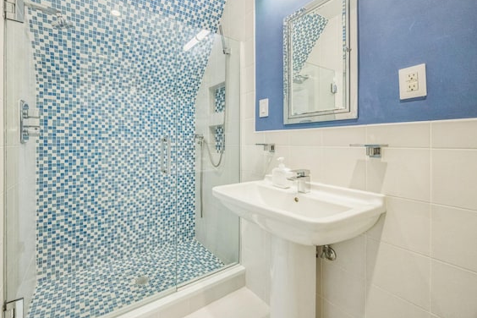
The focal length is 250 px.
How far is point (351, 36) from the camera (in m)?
0.992
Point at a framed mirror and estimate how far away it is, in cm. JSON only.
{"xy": [322, 58], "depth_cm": 111.6}
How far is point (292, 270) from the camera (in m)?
0.966
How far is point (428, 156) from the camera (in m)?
0.798
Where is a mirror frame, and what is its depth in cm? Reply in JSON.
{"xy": [348, 52], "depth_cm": 100.4}
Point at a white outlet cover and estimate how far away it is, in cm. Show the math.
Pixel: (405, 82)
Endpoints: (406, 99), (418, 64)
Size in the image = sqrt((418 - 406)**2 + (99 - 64)**2) = 37 px
True size ~ 12.4 cm
Depth = focal length * true size / size in the image = 250 * 12.4 / 37 = 83.8 cm
